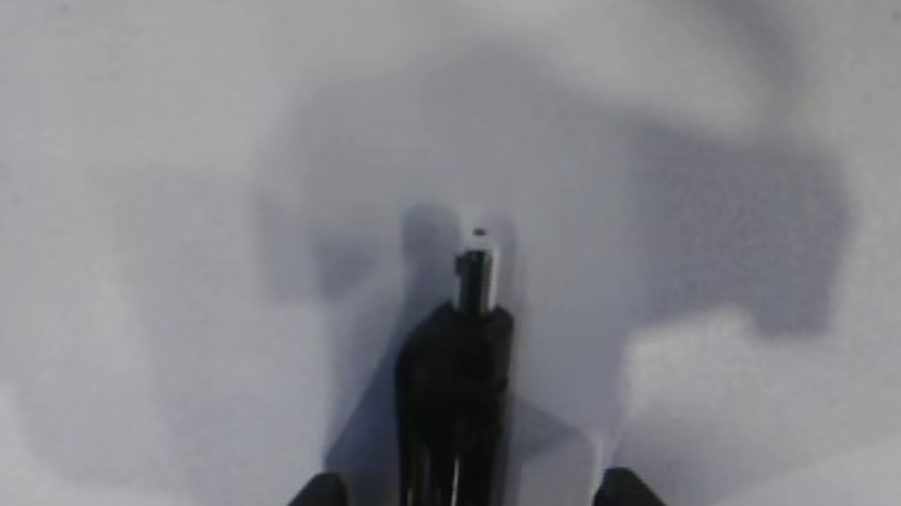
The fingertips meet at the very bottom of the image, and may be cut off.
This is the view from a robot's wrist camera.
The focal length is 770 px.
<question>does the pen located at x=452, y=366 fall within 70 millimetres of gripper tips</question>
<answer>yes</answer>
